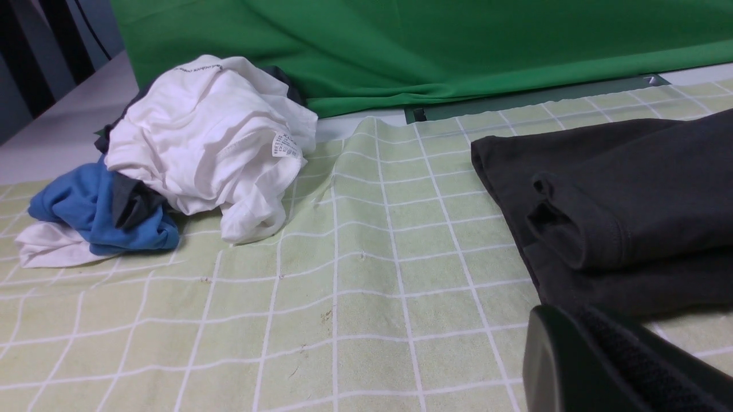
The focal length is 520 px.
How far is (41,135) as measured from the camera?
2.395 ft

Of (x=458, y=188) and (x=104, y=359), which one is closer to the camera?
(x=104, y=359)

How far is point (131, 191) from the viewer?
430mm

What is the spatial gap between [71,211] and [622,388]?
460 millimetres

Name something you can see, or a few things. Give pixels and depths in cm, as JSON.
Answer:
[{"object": "blue cloth", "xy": [97, 206], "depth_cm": 43.6}, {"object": "shirt", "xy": [618, 199], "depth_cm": 32.9}]

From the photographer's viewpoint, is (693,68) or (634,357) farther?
(693,68)

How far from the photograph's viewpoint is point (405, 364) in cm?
30.5

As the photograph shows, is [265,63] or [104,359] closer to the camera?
[104,359]

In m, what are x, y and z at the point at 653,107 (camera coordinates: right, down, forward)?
(0.297, -0.110, 0.542)

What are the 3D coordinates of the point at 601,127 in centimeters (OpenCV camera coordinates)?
(21.3, -7.7, 47.4)

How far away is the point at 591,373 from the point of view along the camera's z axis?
0.09 meters

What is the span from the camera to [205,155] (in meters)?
0.45

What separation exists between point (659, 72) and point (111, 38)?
43.10 inches

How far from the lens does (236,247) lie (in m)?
0.42

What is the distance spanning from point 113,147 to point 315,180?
0.601 ft

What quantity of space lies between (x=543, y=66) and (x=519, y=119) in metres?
0.11

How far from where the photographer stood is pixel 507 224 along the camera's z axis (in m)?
0.41

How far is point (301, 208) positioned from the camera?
0.46m
